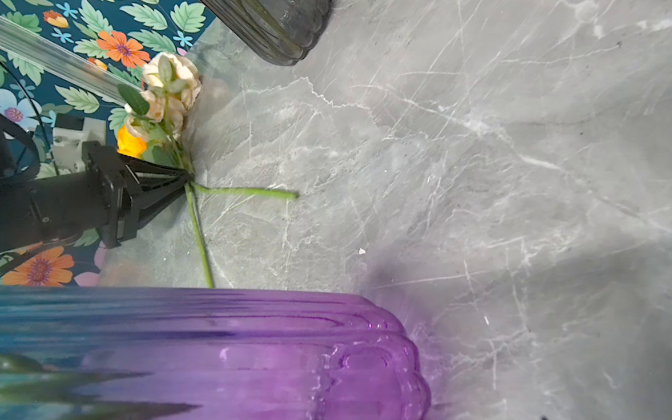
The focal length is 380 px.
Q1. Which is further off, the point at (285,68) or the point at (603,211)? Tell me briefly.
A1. The point at (285,68) is more distant.

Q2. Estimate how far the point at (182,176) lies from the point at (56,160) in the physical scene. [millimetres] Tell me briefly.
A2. The distance is about 119 millimeters.

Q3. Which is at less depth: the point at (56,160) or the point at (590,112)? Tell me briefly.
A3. Going with the point at (590,112).

